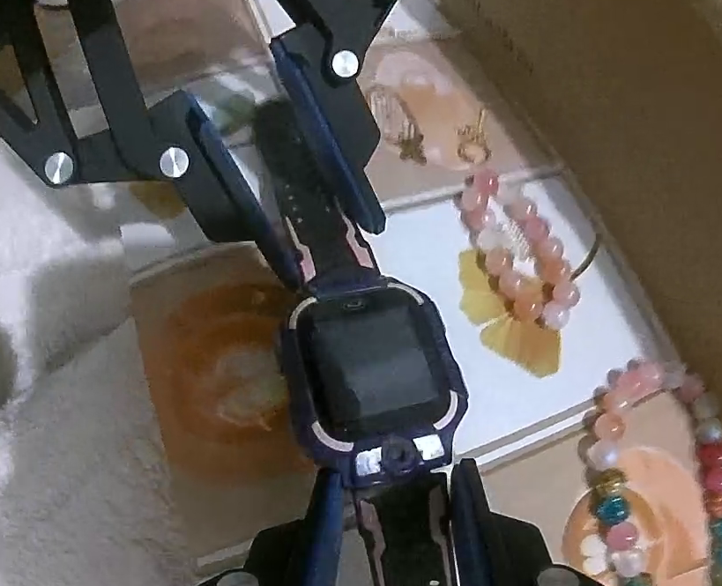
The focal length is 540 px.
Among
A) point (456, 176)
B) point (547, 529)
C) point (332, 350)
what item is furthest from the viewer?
point (456, 176)

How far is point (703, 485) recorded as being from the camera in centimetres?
15.5

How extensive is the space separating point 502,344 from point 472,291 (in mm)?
21

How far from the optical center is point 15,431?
18.4 centimetres

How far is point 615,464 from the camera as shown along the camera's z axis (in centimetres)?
15.8

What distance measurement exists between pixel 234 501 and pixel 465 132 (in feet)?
0.543

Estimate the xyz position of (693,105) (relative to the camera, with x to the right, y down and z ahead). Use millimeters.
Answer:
(101, -61, 138)

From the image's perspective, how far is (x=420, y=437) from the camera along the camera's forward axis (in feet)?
0.373

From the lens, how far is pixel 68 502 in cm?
17.0

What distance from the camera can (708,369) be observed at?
16.6 cm

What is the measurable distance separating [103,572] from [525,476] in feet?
0.494

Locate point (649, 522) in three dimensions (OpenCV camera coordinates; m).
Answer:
(0.095, 0.074, 0.149)

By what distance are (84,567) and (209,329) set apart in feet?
0.330

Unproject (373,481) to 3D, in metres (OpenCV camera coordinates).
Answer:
(0.002, 0.040, 0.111)

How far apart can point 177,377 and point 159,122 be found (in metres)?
0.079

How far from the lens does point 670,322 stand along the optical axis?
0.178m

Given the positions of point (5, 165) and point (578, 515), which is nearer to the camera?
point (578, 515)

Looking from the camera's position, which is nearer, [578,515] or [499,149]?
[578,515]

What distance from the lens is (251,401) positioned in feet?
0.527

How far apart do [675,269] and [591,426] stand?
0.212ft

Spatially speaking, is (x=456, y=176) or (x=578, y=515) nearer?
(x=578, y=515)

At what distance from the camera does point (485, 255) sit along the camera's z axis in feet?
0.624

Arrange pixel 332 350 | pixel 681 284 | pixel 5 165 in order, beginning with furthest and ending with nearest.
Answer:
pixel 5 165 > pixel 681 284 > pixel 332 350
